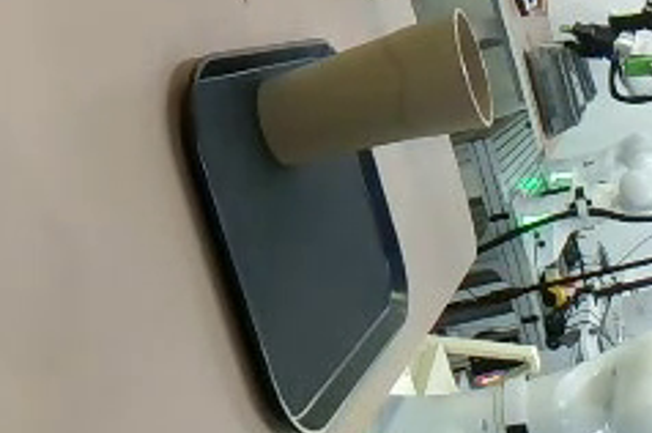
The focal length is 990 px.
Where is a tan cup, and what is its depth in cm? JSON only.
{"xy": [415, 83], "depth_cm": 66.8}
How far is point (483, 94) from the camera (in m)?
0.717
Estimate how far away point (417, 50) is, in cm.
66.6
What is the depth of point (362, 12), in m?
1.045
